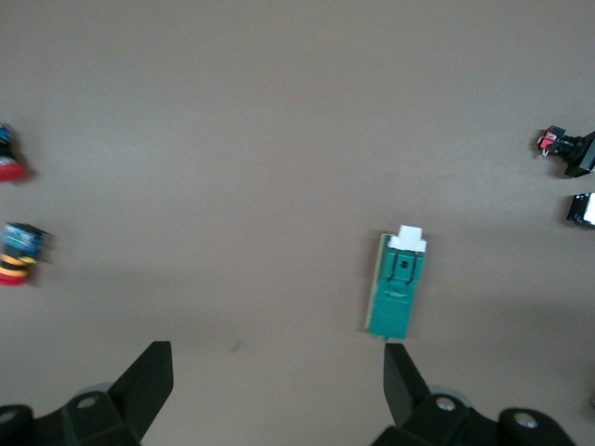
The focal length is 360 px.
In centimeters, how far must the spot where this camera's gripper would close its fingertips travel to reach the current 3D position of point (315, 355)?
31.3

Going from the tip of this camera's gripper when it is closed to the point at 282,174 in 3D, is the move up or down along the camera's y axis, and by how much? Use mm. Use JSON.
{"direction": "up", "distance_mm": 129}

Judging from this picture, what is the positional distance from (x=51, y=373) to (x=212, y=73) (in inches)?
17.58

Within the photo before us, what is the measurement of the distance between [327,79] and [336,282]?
0.254m

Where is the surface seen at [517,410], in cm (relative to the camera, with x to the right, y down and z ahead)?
(6.2, 5.2, 10.2)

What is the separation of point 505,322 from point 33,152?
644 mm

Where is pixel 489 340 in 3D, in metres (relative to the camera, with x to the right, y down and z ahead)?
(0.238, 0.143, 0.450)

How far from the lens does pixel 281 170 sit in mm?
454

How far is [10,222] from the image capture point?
469 millimetres

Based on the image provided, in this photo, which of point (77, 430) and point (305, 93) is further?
point (305, 93)

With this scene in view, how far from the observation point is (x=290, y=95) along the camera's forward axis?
17.74 inches

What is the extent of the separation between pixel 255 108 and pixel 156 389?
381mm

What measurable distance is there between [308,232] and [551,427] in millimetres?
369

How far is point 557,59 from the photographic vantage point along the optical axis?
437 mm

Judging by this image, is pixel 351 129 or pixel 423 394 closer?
pixel 423 394

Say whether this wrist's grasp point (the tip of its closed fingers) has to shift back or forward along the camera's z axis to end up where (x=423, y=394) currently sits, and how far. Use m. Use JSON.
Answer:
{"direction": "back", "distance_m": 0.051}

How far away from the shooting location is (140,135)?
460 millimetres

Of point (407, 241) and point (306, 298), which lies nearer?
point (407, 241)

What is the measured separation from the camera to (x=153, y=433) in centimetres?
47.0

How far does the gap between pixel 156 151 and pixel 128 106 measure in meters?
0.069

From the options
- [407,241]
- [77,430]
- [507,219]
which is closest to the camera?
[77,430]

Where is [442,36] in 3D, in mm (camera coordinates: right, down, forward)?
(175, -235, 442)

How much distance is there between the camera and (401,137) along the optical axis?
44.7 cm

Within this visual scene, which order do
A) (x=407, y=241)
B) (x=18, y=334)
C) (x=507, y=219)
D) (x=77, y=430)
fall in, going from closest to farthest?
(x=77, y=430) < (x=407, y=241) < (x=507, y=219) < (x=18, y=334)

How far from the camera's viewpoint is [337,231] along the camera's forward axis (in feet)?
1.488

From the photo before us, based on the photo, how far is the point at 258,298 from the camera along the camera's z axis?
0.460 metres

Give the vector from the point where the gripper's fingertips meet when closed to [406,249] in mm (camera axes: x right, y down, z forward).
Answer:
(129, -37, 239)
